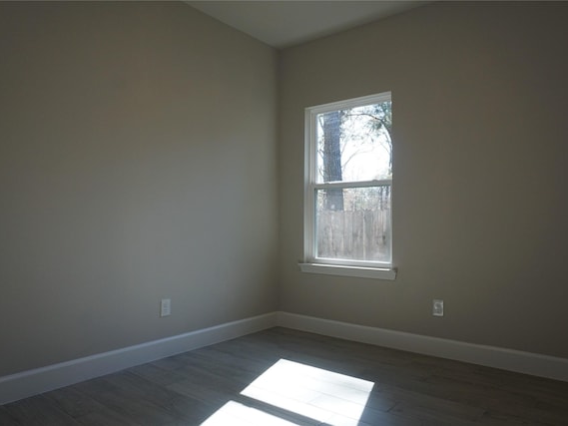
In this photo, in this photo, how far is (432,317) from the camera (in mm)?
3474

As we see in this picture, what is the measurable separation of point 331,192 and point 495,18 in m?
1.95

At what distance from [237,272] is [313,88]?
1.97 m

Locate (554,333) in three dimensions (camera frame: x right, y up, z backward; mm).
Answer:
(1871, -835, -2965)

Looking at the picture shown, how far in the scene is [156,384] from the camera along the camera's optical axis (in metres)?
2.76

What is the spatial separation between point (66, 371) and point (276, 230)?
7.65ft

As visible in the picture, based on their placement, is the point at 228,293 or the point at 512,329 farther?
the point at 228,293

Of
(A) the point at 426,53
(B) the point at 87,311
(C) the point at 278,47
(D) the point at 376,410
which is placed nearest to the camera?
(D) the point at 376,410

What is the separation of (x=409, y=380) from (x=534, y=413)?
0.73 m

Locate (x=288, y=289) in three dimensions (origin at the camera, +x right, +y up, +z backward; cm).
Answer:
(5, -79, -442)

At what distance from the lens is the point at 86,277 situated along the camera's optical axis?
2.87 m

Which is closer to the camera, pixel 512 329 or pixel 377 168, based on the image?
pixel 512 329

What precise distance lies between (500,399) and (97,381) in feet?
8.31

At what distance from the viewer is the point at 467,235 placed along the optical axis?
333 centimetres

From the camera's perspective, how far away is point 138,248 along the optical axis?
3180 mm

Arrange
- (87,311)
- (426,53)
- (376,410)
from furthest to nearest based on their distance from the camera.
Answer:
(426,53) > (87,311) > (376,410)

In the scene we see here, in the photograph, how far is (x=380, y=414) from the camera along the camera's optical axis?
2348 millimetres

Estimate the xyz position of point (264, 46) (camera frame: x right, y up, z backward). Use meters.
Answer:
(-0.20, 1.70, -4.37)

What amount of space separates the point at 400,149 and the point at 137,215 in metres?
2.23

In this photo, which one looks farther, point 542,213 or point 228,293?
point 228,293

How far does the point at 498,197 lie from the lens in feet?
10.5

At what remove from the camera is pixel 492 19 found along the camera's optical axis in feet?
10.7

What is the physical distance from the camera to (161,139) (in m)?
3.35
